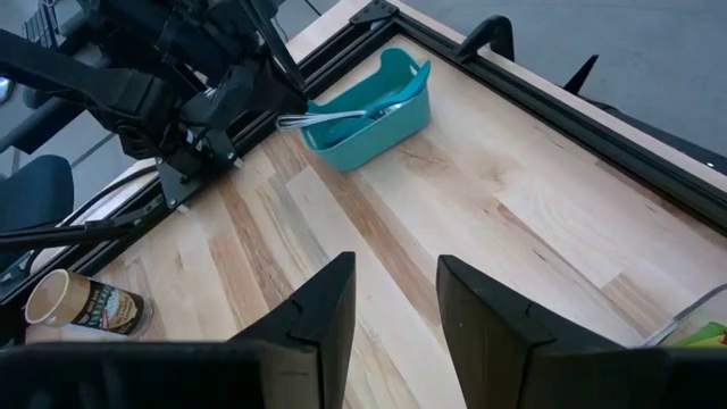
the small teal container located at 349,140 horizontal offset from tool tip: Left by 27 mm.
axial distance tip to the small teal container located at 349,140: 317 mm.
